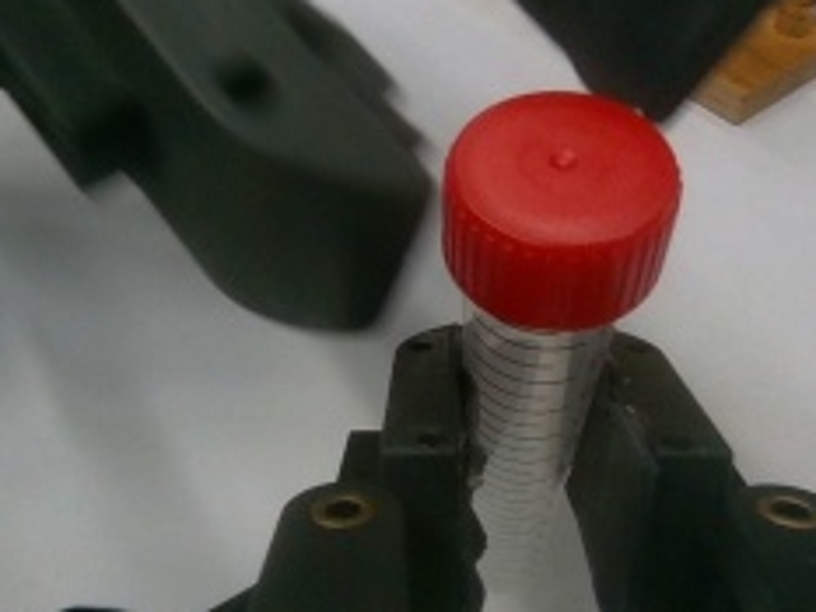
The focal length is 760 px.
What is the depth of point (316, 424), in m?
0.23
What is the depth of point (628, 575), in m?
0.08
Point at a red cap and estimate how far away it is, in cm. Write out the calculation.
Location: (558, 173)
Endpoints: (562, 96), (562, 326)
Size in the image = 326 − 96 = 230 px
True size ≈ 1.9 cm
Depth = focal length × true size ÷ size in the image = 760 × 1.9 ÷ 230 = 6.3 cm
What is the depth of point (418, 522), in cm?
7.5
